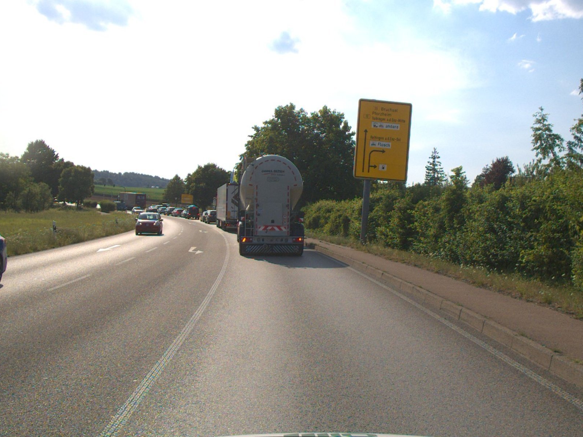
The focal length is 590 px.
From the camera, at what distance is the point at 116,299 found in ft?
35.3

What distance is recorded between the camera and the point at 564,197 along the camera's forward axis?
39.0 feet

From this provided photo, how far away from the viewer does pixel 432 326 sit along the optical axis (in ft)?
27.4

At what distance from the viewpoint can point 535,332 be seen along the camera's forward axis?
281 inches

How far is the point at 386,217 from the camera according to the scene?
24756 millimetres

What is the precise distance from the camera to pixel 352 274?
1622cm

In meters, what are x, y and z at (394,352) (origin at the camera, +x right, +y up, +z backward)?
(1.19, -1.48, -6.81)

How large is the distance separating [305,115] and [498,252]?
5039 cm

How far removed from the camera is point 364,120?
27242mm

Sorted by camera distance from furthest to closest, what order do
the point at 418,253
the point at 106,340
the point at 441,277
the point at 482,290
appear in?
the point at 418,253 → the point at 441,277 → the point at 482,290 → the point at 106,340

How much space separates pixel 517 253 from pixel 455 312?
15.9 feet

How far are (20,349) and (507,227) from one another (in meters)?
11.3

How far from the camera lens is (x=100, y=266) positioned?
1714 cm

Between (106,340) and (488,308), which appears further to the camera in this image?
(488,308)

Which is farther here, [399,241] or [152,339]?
[399,241]

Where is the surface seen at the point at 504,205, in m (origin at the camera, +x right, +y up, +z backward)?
(5.27, 0.30, -14.46)

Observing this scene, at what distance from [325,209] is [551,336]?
35708mm

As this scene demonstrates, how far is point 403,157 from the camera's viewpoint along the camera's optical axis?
27.4 metres

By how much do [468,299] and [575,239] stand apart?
2.92 metres

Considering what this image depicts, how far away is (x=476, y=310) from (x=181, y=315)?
177 inches

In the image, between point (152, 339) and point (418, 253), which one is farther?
point (418, 253)

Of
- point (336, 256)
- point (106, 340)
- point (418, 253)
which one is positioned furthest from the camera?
point (336, 256)

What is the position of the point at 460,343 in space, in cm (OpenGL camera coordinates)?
(209, -147, -724)
